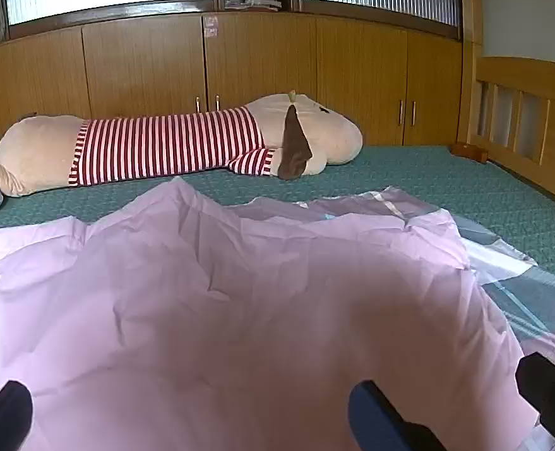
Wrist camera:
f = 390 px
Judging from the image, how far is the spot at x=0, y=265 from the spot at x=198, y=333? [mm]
218 millimetres
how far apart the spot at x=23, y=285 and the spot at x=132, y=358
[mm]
140 millimetres
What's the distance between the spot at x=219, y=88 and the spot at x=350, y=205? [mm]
699 millimetres
